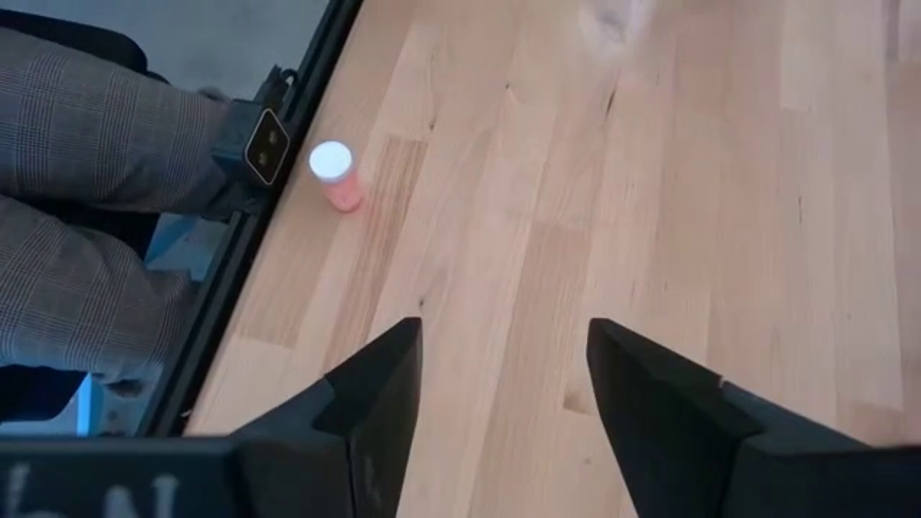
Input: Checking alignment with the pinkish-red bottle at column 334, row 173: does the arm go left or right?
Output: left
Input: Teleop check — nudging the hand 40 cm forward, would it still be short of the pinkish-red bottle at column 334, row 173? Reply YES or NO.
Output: NO
